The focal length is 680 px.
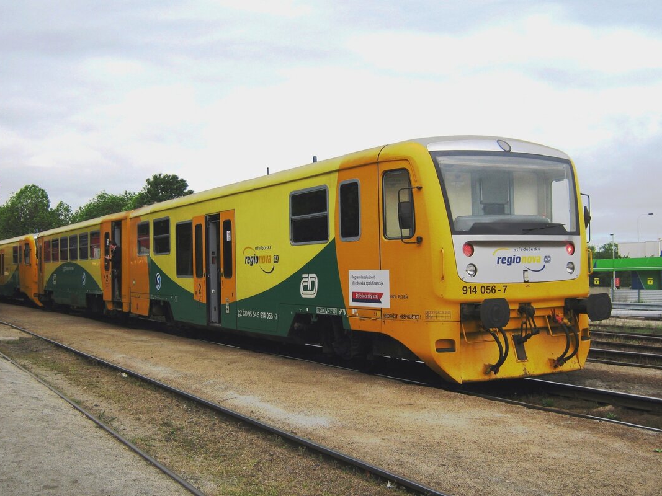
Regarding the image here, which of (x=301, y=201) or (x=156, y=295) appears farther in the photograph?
(x=156, y=295)

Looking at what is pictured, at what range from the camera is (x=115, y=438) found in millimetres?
6496

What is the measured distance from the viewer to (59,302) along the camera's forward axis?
921 inches

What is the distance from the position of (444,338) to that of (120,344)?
843 centimetres

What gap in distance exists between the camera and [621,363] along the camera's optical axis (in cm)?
1088

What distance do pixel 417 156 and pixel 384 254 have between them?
1.32 meters

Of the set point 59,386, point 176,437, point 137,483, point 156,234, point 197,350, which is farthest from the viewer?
point 156,234

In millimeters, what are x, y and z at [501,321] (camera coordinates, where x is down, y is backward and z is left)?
(829, -7695, -1925)

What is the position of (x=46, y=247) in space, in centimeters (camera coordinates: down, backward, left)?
(-1, -2501, 1049)

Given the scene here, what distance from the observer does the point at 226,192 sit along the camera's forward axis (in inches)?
498

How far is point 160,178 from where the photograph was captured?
258ft

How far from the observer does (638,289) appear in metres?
29.5

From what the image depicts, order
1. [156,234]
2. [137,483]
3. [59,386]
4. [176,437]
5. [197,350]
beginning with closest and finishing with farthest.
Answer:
[137,483] < [176,437] < [59,386] < [197,350] < [156,234]

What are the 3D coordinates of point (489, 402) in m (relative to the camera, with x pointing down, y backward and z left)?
(1.77, -7.78, -1.81)

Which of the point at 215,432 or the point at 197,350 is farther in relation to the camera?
the point at 197,350

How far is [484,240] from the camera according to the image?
803 centimetres

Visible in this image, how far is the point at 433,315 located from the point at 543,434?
6.68 feet

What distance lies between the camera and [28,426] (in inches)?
268

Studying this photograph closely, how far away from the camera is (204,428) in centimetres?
711

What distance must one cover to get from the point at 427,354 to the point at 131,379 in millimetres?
4539

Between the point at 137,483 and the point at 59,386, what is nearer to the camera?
the point at 137,483

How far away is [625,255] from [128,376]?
70.4 m

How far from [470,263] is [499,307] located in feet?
2.02
